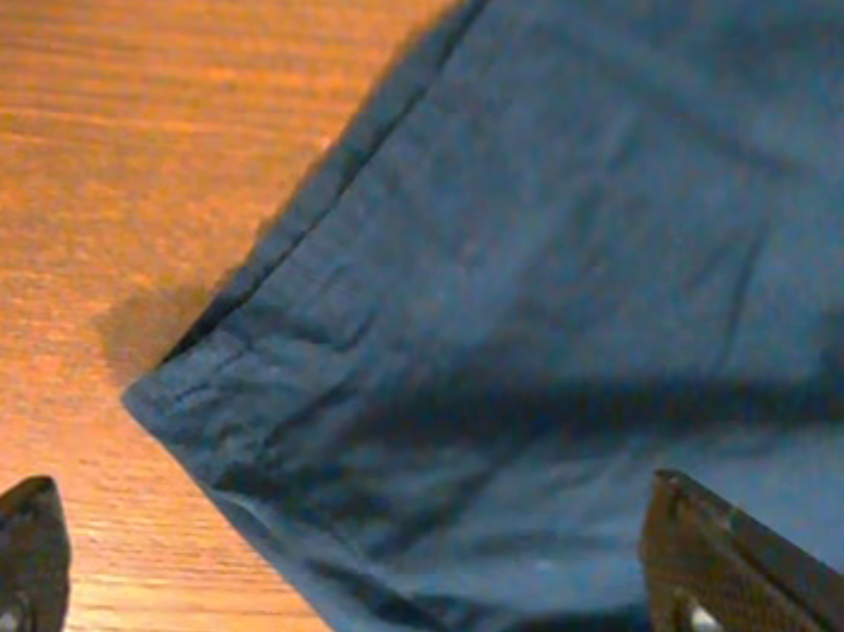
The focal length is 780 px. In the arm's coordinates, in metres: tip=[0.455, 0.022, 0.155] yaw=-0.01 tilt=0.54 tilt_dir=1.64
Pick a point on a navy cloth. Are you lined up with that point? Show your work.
Navy cloth: pixel (698, 234)
Spot straight below the gripper: (377, 384)
Error right in the picture ≈ 0.104 m
Error up in the picture ≈ 0.050 m
Picture right, in the arm's axes = (cos(yaw), sin(yaw)) = (cos(-0.01), sin(-0.01)) = (1.000, -0.010)
Picture up, in the arm's axes = (-sin(yaw), cos(yaw)) = (0.010, 1.000)
Move = error right × picture right + error up × picture up = 0.104 × (1.000, -0.010) + 0.050 × (0.010, 1.000) = (0.104, 0.049) m
New position = tip + move = (0.455, 0.022) + (0.104, 0.049) = (0.559, 0.071) m
Distance to move = √(0.104² + 0.049²) = 0.115 m
Lined up (within 0.02 m)? 0.115 ≥ 0.02, so no
